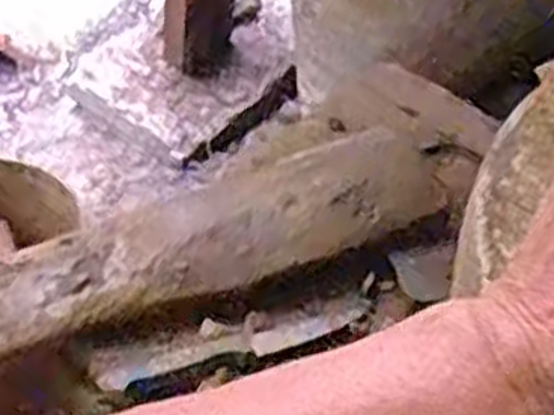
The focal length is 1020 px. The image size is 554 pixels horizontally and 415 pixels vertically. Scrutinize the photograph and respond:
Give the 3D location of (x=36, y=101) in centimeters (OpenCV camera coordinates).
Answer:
(-40.0, -17.7, 169.9)

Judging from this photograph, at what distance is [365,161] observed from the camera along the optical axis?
2.325ft

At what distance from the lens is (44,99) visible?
169.0 centimetres

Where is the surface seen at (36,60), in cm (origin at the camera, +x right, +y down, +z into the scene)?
(-41.5, -25.4, 176.5)

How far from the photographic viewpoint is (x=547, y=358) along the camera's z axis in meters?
0.290

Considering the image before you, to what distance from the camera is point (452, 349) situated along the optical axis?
295 mm

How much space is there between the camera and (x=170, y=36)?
1.470 m

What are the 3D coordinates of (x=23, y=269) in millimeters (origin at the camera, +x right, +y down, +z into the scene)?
(-156, 38, 619)

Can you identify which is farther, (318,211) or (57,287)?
(318,211)

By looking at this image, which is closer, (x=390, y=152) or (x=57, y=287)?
(x=57, y=287)

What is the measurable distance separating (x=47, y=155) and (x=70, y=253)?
96.8 cm

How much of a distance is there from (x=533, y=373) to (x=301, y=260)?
14.76 inches

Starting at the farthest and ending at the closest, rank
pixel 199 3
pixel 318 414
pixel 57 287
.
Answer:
1. pixel 199 3
2. pixel 57 287
3. pixel 318 414

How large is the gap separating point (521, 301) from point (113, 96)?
4.213 ft

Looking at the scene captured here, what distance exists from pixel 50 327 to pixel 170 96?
3.158 feet

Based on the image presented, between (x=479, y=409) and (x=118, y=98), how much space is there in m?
1.292

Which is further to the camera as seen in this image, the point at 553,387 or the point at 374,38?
the point at 374,38

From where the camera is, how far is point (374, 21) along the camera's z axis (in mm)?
1421

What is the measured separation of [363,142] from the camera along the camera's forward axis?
2.398 feet

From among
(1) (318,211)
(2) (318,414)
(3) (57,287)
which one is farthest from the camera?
(1) (318,211)

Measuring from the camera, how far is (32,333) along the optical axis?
0.587 metres

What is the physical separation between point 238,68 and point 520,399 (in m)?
1.274

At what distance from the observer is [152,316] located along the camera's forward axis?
61.6 cm
